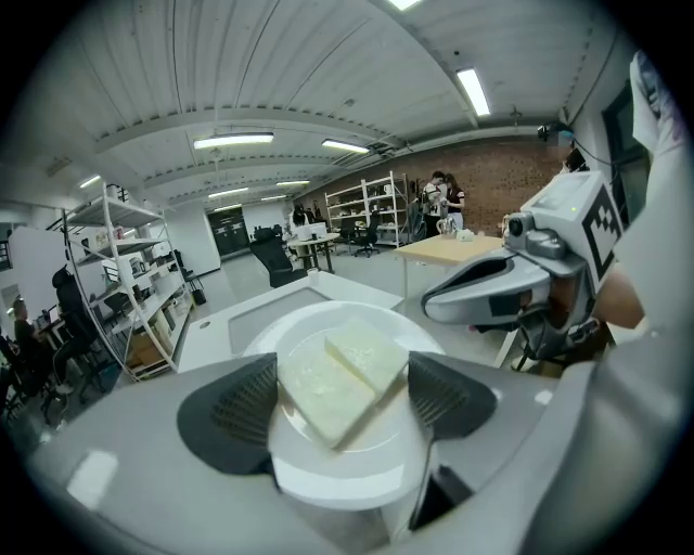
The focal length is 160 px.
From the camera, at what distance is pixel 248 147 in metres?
2.306

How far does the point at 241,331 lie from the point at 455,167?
4.027 meters

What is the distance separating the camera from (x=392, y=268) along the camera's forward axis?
2.661 metres

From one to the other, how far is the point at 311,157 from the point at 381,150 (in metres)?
1.723

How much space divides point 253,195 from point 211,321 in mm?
5743

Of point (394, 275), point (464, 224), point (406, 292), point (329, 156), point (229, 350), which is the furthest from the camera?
point (329, 156)

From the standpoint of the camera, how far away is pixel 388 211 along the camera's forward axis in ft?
11.639

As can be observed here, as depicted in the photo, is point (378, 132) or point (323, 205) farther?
point (323, 205)

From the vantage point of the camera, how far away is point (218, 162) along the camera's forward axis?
235.4 cm

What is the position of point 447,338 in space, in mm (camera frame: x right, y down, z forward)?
(768, 475, 1092)

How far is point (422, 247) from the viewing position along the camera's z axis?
1.121 m

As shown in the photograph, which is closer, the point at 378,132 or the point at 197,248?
the point at 378,132

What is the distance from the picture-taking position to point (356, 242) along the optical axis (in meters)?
3.679

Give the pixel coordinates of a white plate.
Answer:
[325,477]

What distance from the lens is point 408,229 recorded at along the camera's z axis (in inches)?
144.65

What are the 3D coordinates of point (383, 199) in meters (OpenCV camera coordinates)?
(0.949, -2.002, 3.961)

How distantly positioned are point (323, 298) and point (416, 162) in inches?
157.71

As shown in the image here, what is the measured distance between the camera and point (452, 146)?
2.412m
